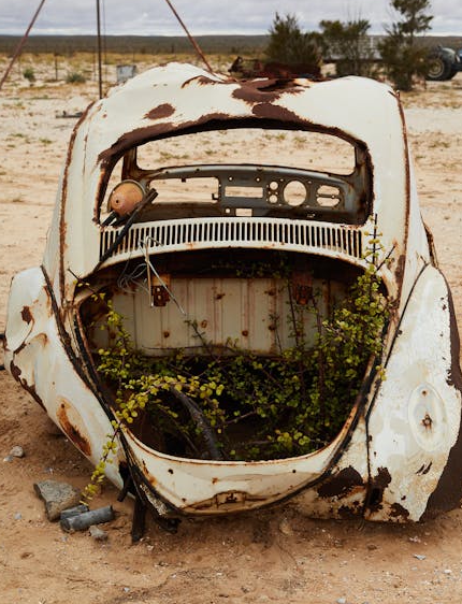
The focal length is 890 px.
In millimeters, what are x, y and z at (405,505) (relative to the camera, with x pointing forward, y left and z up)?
(3492, -680, -792)

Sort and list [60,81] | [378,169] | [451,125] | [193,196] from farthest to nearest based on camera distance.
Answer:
[60,81], [451,125], [193,196], [378,169]

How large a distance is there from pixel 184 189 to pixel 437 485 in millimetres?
8116

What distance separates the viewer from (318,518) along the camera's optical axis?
11.9 feet

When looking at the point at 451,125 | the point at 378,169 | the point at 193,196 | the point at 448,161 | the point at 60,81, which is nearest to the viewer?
the point at 378,169

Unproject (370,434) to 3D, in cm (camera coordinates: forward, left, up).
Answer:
(349, -54, -52)

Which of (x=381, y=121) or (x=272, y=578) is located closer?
(x=272, y=578)

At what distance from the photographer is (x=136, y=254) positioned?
393 cm

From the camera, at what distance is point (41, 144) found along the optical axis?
15.0 m

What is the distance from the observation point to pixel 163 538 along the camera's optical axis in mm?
3712

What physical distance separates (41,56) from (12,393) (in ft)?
167

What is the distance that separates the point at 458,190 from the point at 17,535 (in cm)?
869

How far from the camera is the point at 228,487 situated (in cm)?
334

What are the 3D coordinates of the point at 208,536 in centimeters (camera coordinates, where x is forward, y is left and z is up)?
(370, 9, -97)

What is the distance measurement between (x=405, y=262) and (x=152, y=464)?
1441 millimetres

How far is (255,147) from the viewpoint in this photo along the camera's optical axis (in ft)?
47.4

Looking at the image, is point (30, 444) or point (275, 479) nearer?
point (275, 479)

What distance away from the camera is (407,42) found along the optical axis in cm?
2764

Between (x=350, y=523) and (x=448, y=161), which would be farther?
(x=448, y=161)

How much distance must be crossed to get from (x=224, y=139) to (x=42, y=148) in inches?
119

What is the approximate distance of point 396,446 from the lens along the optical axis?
11.4 ft

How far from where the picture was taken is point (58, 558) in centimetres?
359

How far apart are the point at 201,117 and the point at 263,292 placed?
92 centimetres
